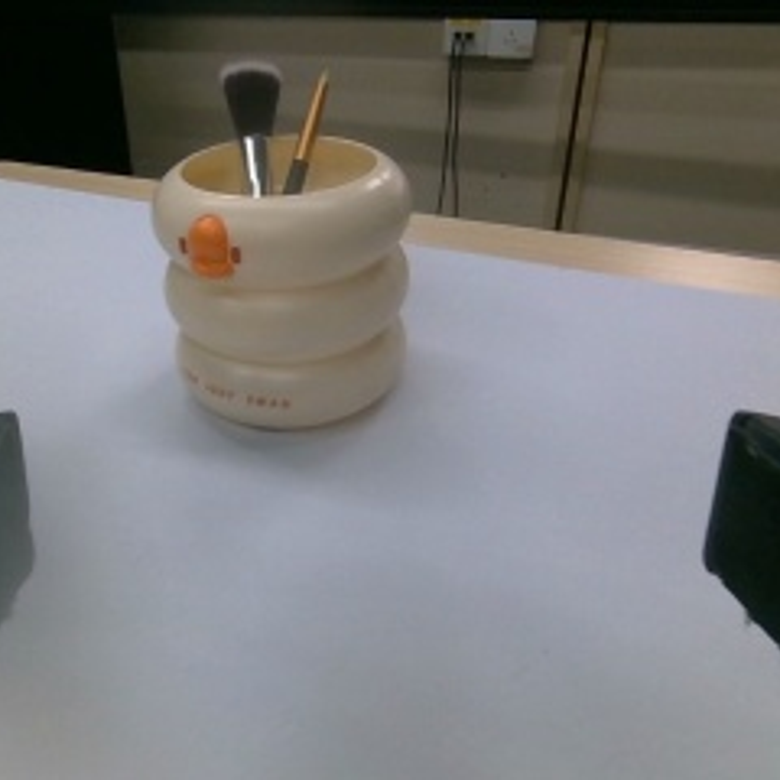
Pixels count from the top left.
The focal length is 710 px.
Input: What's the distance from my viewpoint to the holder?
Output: 26 cm.
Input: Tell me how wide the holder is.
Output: 10 cm.
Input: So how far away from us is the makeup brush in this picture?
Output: 29 cm.
